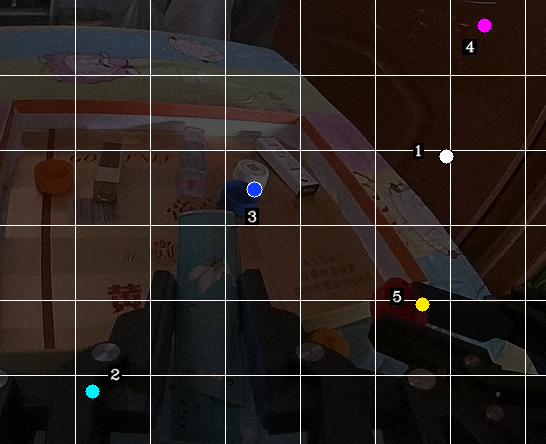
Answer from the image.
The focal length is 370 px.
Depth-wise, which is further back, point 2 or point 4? point 4
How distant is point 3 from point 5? 168 mm
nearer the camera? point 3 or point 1 point 3
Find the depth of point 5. 172 mm
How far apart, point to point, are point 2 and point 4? 735 mm
